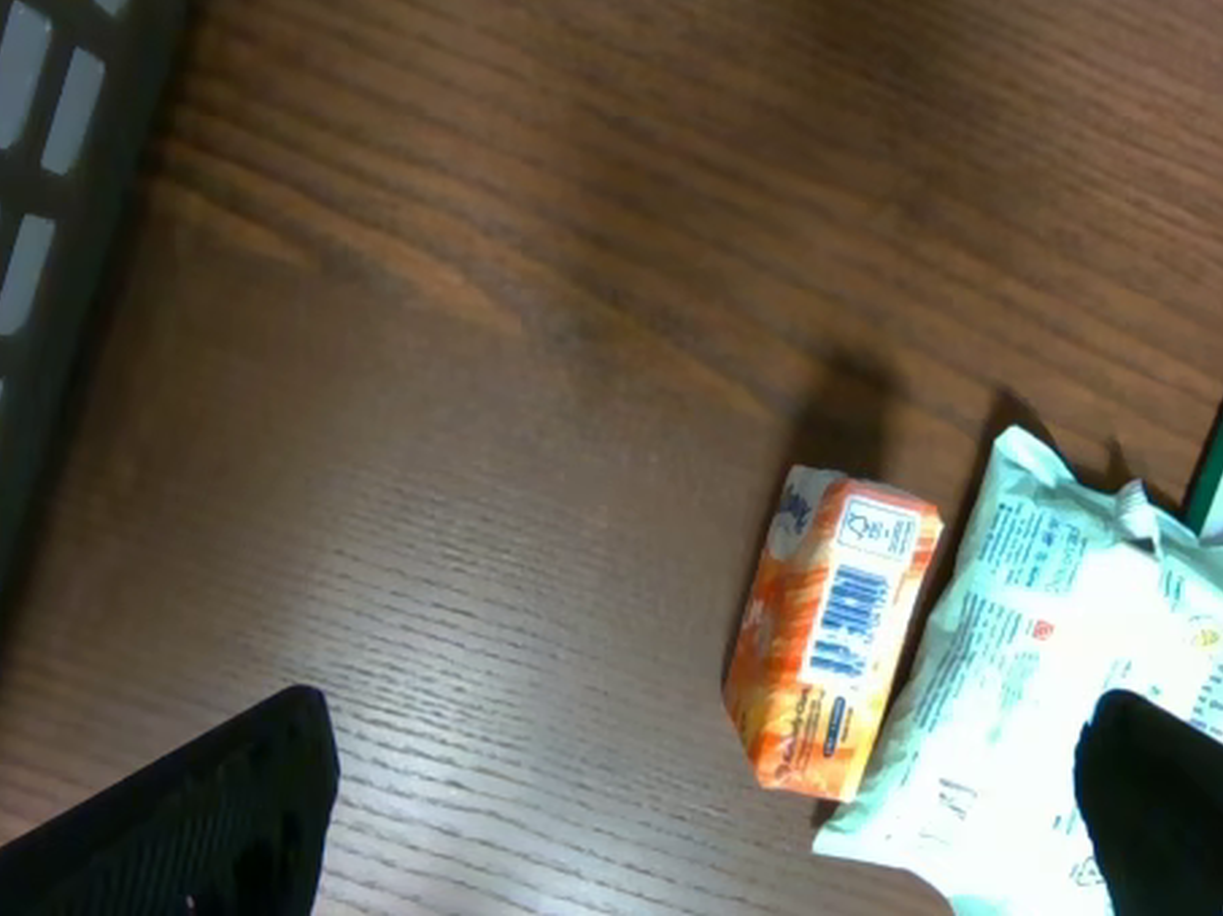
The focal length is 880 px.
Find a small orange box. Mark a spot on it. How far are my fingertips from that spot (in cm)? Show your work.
Where the fingertips would meet: at (692, 739), depth ≈ 9.5 cm
Small orange box: at (851, 536), depth ≈ 20.3 cm
Ahead = object depth − fingertip depth = 20.3 − 9.5 = 10.8 cm
Right of the fingertips ≈ 3.6 cm
Down from the fingertips ≈ -0.9 cm
Distance = √(ahead² + right² + down²) = √(10.8² + 3.6² + (-0.9)²) = 11.4 cm
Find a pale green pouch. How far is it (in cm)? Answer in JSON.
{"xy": [1092, 601], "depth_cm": 23.4}
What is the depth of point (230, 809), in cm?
7.6
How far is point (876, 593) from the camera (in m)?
0.204
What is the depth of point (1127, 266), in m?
0.264
